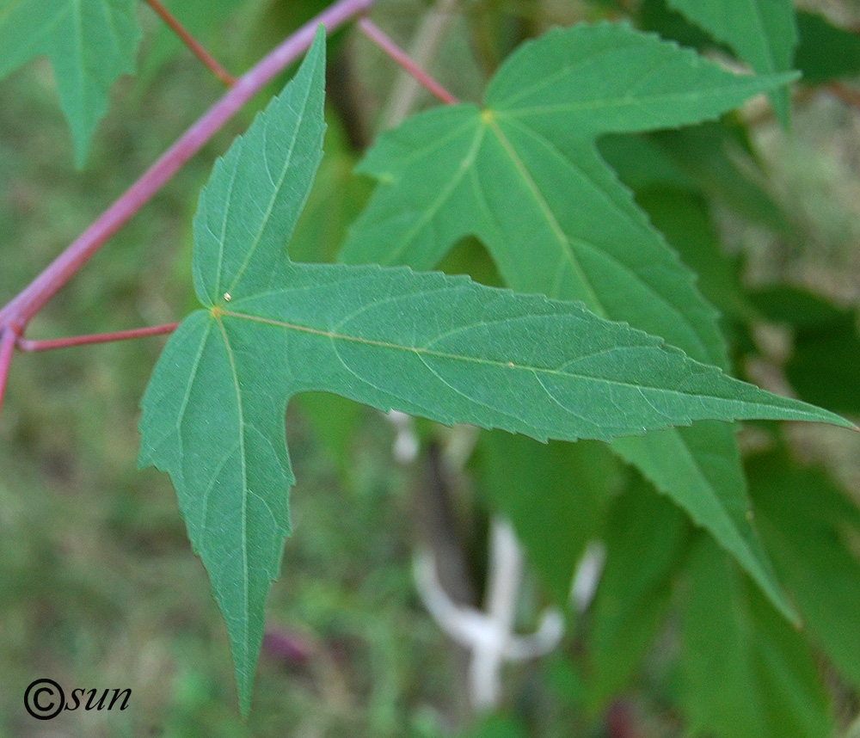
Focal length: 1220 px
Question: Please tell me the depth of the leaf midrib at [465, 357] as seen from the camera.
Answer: ~21.1 cm

